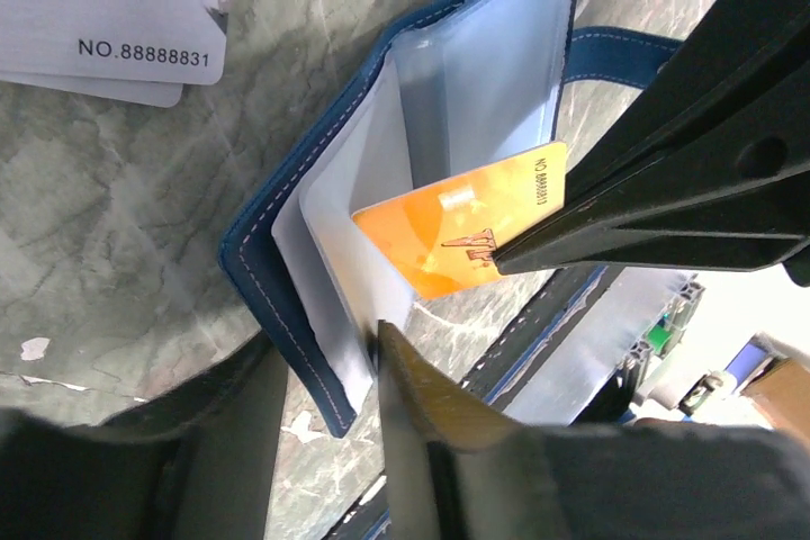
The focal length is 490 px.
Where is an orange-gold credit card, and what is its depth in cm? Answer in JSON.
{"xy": [438, 230], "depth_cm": 13.9}
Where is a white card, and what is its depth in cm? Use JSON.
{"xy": [129, 39], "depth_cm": 9.0}
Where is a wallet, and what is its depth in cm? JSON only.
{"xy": [443, 106], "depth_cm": 15.2}
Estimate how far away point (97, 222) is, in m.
0.11
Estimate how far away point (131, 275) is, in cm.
12.3
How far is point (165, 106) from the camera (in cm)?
10.2
